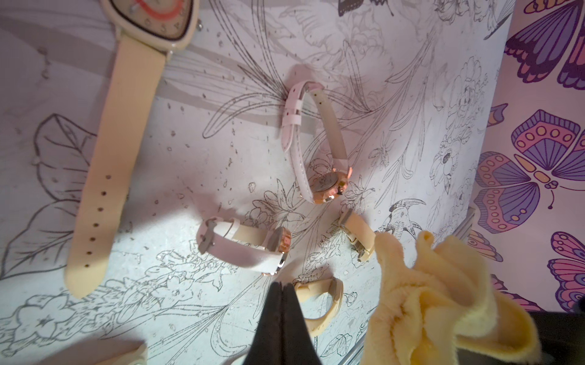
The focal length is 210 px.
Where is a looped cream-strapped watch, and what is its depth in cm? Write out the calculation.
Position in the image: (327, 186)
Opposite edges: (295, 85), (330, 200)
Size in the image = sqrt((330 - 295)**2 + (200 - 85)**2) = 120 px
Actual size ~ 7.5 cm
Distance from the camera = focal length * actual size / size in the image = 210 * 7.5 / 120 = 13.1 cm
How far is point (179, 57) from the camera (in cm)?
9.7
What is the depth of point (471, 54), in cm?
28.0
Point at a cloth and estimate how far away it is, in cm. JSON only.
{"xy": [441, 311], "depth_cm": 8.8}
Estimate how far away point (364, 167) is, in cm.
20.4
